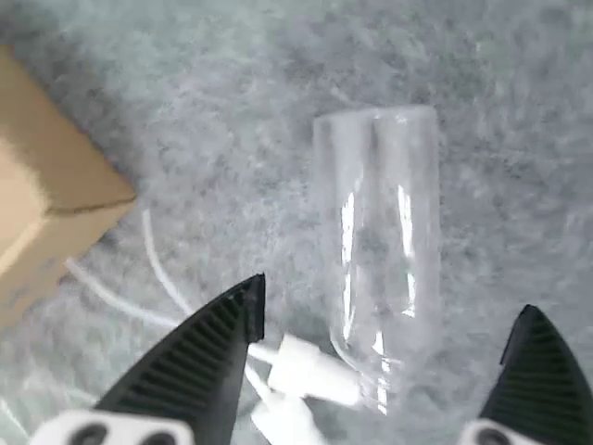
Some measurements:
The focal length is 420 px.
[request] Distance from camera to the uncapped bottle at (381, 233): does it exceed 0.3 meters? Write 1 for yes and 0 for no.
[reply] 0
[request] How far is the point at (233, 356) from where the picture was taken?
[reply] Around 0.102 meters
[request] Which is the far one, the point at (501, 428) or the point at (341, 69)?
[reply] The point at (341, 69)
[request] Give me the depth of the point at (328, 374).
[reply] Around 0.180 meters
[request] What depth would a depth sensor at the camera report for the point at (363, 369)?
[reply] Around 0.188 meters
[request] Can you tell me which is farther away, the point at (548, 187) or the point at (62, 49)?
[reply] The point at (62, 49)
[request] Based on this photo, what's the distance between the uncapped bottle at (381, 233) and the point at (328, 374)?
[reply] Around 0.065 meters
